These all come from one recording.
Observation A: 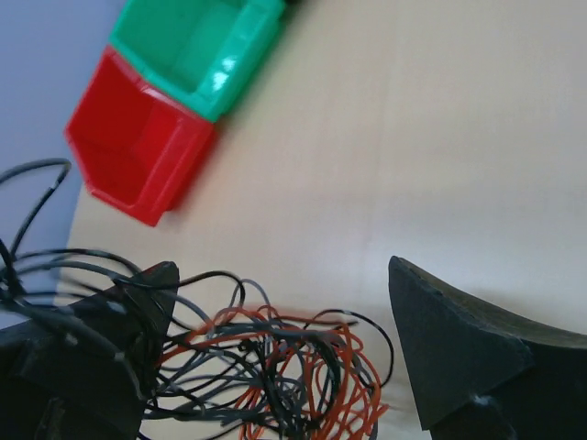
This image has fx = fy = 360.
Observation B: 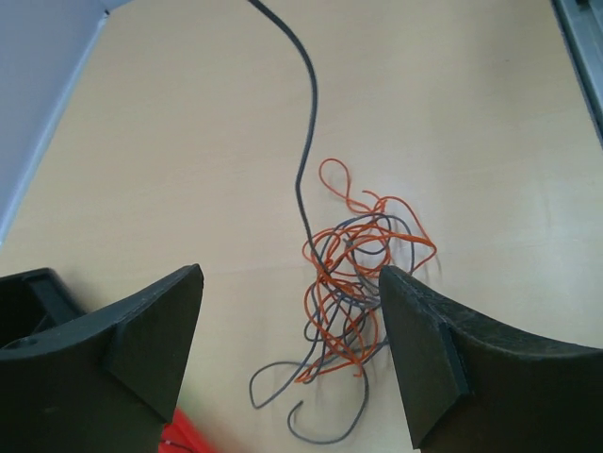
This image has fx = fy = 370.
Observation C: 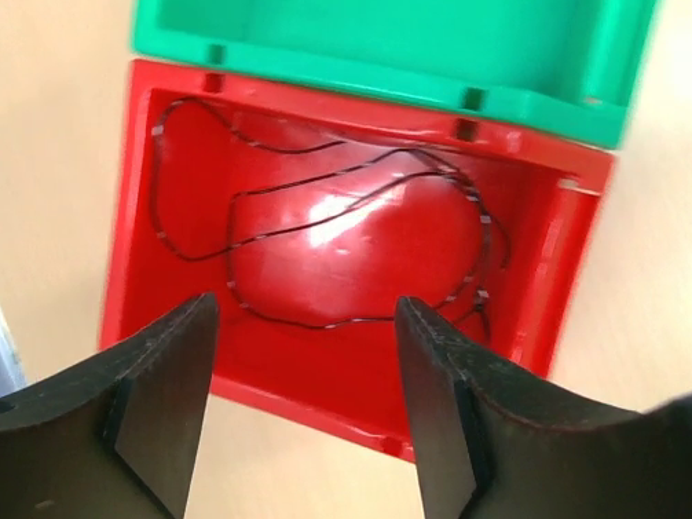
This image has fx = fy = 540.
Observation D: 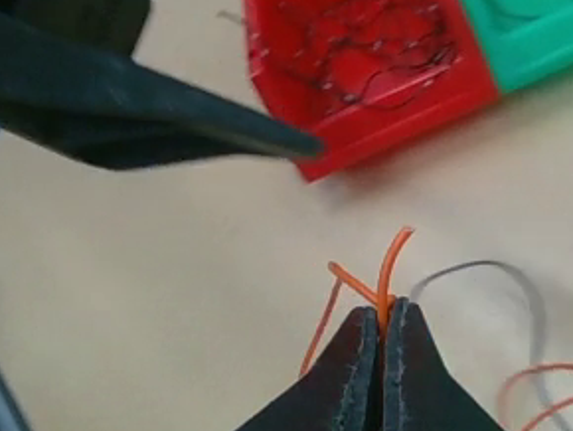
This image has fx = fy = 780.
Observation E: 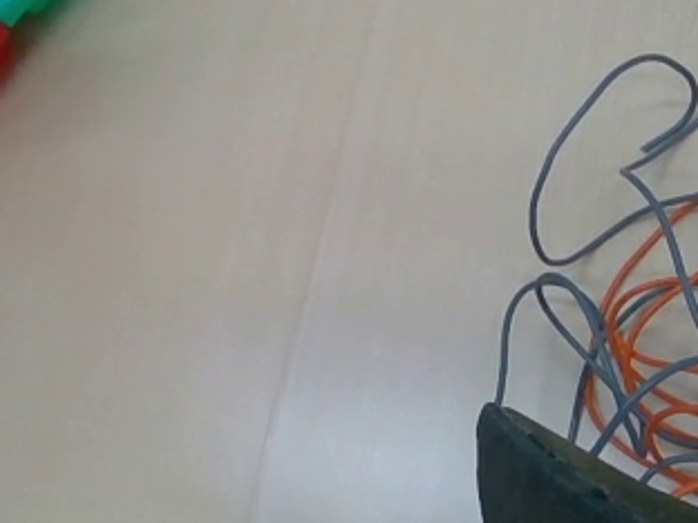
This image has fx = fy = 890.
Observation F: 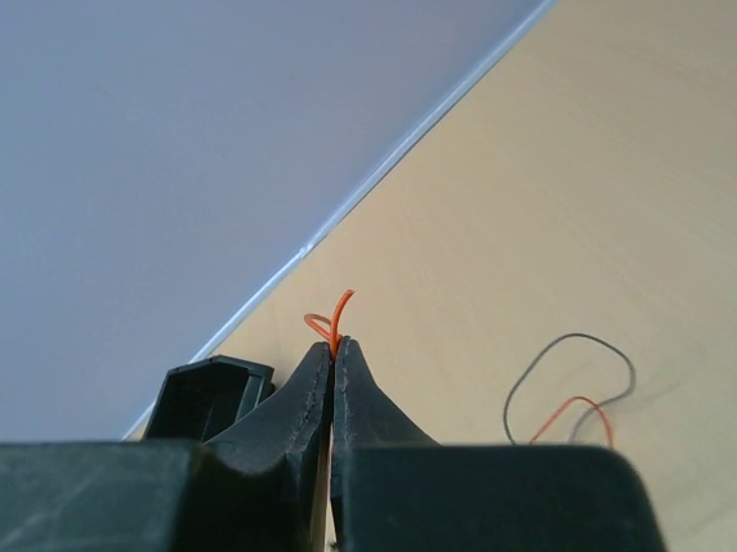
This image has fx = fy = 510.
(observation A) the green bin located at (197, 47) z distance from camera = 16.5 in
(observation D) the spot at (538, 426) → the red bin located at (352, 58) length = 10.9 in
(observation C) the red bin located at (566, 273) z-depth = 8.1 in
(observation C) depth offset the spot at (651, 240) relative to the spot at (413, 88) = 2.5 in
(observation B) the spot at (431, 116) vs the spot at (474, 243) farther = the spot at (431, 116)
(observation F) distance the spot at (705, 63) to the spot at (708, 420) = 11.3 in
